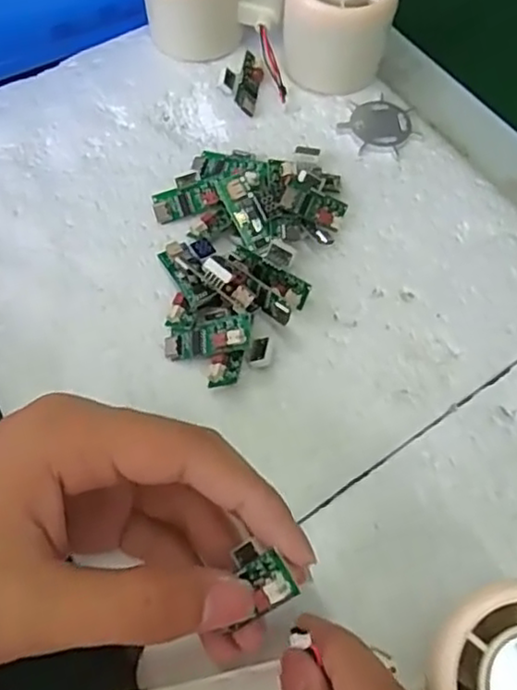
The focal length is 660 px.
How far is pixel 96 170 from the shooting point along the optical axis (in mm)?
325

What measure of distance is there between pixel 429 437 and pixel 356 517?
0.04m

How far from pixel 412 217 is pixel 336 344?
0.08m

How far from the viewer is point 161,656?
9.78 inches

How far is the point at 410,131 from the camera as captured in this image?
0.33 metres

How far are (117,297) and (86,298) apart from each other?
1.4 centimetres

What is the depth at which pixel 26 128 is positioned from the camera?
332 mm

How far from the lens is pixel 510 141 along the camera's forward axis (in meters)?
0.34

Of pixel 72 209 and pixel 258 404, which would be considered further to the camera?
pixel 72 209

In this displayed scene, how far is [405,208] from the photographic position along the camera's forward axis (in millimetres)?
315

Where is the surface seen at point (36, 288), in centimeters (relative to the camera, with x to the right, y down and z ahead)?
(-10.0, -2.6, 29.6)

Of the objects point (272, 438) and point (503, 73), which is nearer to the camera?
point (272, 438)

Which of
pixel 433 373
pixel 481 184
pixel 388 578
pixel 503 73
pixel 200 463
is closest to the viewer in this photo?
pixel 200 463

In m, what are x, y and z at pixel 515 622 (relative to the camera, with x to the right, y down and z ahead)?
(0.072, 0.077, 0.197)

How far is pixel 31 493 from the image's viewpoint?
0.20 meters

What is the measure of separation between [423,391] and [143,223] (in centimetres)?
14.8

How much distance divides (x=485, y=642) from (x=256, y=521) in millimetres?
71

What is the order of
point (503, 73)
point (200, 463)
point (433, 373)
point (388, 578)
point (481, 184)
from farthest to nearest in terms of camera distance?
point (503, 73) → point (481, 184) → point (433, 373) → point (388, 578) → point (200, 463)

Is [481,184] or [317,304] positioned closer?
[317,304]

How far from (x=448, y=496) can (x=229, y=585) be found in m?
0.10

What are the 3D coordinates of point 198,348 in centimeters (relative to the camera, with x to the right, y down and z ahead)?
(-2.5, 0.1, 27.7)

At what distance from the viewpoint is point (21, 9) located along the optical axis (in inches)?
13.47

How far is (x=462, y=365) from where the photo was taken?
0.29 metres
